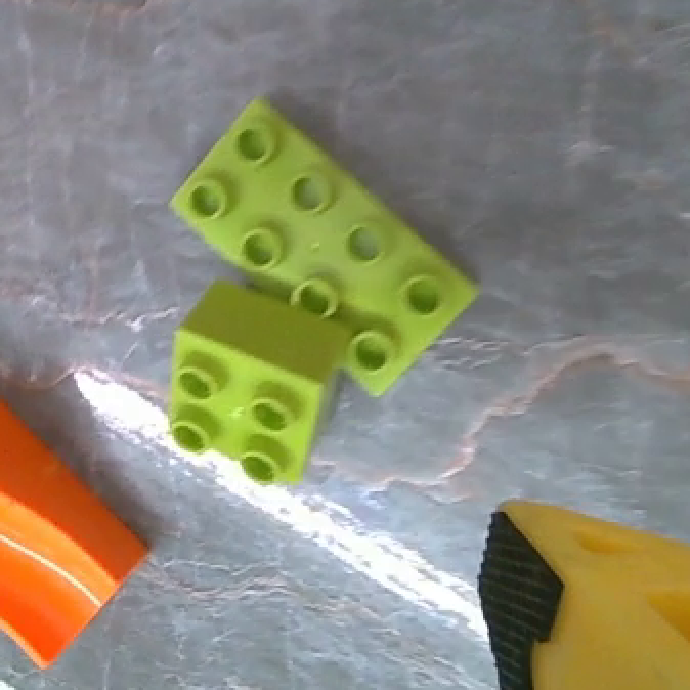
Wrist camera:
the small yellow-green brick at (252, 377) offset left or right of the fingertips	right: 4 mm
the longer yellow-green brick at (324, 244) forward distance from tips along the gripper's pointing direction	85 mm
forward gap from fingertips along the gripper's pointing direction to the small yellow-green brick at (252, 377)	61 mm
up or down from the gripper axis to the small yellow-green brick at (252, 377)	down
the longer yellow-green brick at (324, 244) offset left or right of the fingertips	right: 20 mm
